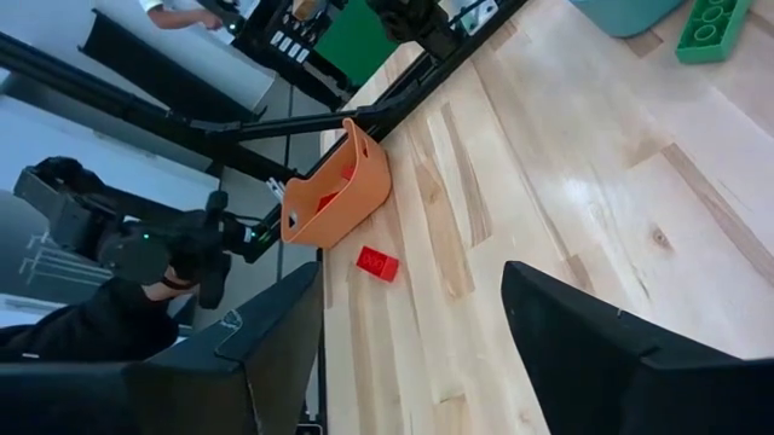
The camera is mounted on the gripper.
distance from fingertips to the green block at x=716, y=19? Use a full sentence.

The separation between the fingertips and the green block at x=716, y=19 measures 36.2 centimetres.

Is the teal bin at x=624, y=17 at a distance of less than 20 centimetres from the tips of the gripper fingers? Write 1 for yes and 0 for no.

0

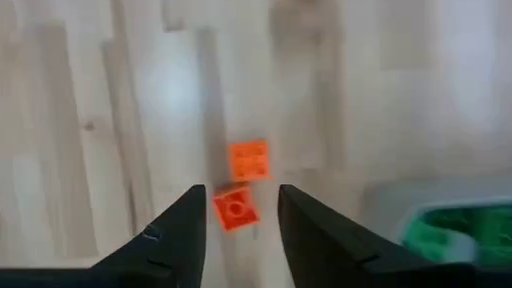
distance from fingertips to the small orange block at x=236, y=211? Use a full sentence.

The separation between the fingertips and the small orange block at x=236, y=211 measures 16.5 centimetres.

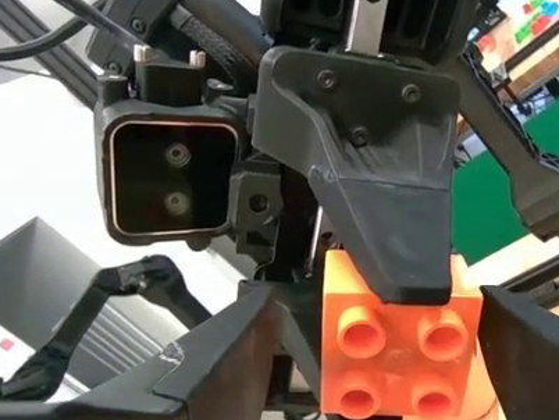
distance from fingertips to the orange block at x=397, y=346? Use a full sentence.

The separation between the fingertips and the orange block at x=397, y=346 measures 1.7 centimetres.

